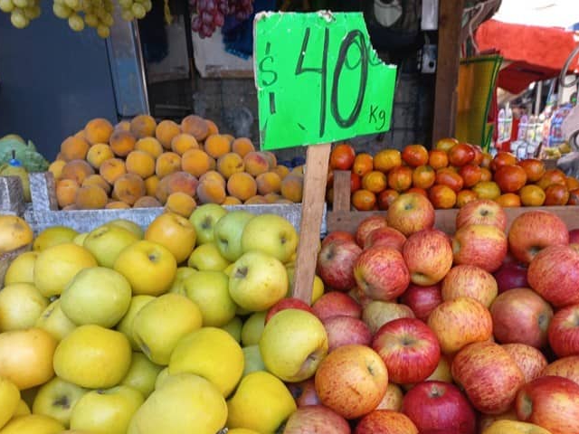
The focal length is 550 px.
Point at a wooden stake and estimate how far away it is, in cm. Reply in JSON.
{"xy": [311, 219], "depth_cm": 60.1}
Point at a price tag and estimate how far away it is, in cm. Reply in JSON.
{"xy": [319, 80], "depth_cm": 58.7}
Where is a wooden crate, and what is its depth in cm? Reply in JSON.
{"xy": [574, 217], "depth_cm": 101.2}
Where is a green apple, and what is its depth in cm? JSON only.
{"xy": [181, 418], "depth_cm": 43.0}
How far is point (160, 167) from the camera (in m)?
1.051
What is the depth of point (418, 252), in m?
0.655
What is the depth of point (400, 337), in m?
0.558
